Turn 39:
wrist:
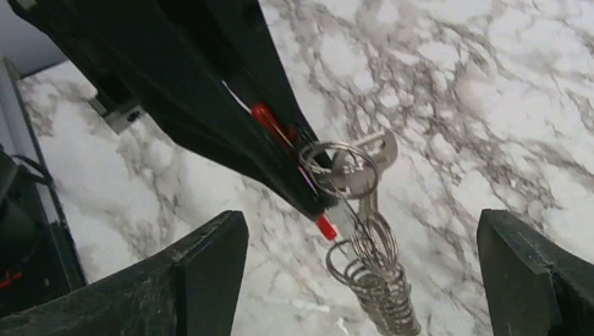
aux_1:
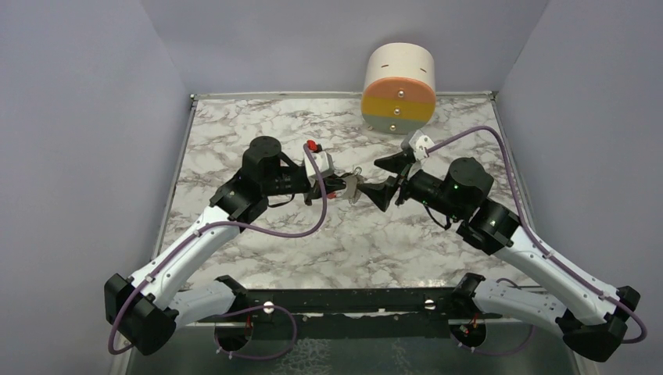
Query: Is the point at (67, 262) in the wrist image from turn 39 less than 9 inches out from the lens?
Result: No.
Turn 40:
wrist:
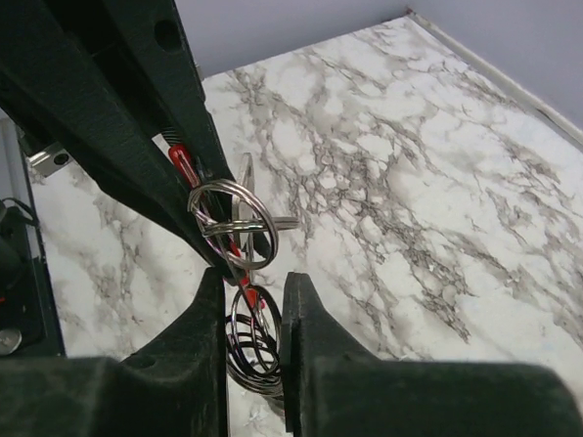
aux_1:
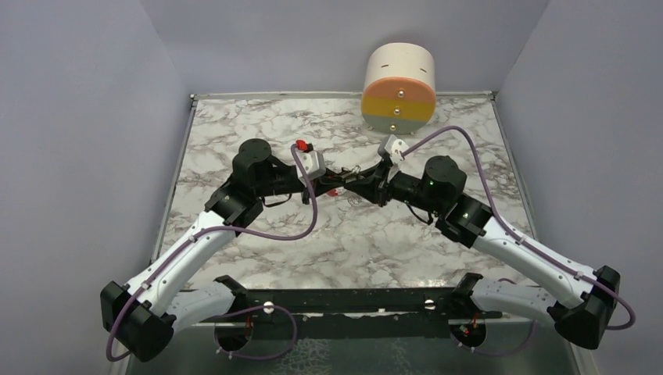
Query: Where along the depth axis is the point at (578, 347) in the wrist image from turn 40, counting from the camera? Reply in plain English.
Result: Its depth is about 17.0 inches.
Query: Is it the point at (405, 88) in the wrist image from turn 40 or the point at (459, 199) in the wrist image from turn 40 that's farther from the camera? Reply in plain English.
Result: The point at (405, 88) in the wrist image from turn 40, it's more distant.
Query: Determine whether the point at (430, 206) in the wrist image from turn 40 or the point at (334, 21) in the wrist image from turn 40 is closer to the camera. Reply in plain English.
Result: It's the point at (430, 206) in the wrist image from turn 40.
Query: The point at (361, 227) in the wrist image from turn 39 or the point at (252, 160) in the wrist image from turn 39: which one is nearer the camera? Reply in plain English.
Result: The point at (361, 227) in the wrist image from turn 39 is closer to the camera.
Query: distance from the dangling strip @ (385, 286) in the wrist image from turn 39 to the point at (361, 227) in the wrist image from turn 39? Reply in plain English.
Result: Around 1.5 inches, point to point.
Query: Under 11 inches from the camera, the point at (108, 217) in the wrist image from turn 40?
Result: No.
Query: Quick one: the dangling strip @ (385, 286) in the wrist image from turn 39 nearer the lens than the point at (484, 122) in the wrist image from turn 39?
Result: Yes.
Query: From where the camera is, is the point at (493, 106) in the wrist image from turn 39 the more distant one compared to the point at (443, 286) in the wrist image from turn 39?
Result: Yes.
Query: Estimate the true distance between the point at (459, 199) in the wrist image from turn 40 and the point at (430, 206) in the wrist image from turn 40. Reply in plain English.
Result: The distance is about 1.6 inches.
